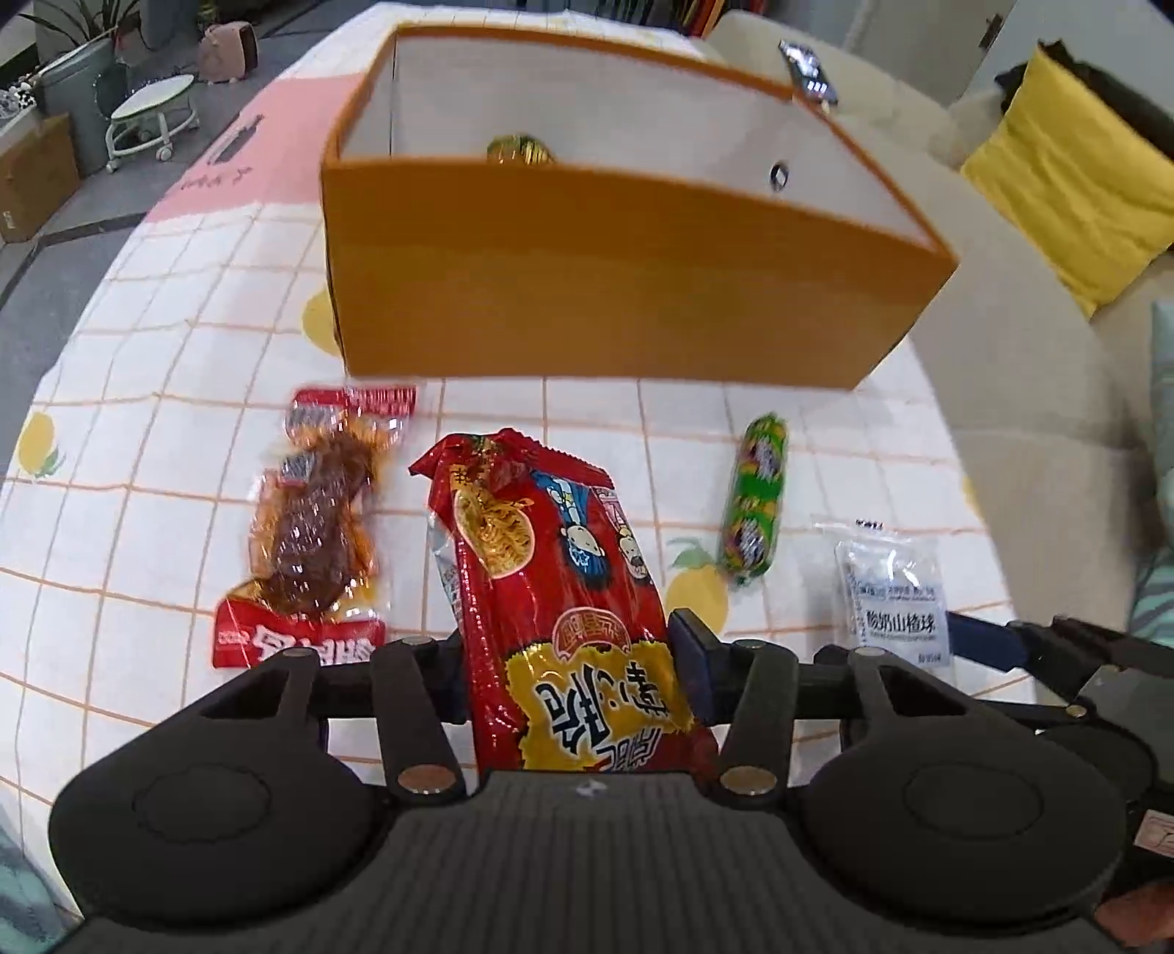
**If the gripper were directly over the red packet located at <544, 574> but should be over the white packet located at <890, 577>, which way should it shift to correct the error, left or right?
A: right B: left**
A

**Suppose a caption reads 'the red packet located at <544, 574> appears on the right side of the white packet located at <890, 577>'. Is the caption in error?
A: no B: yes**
B

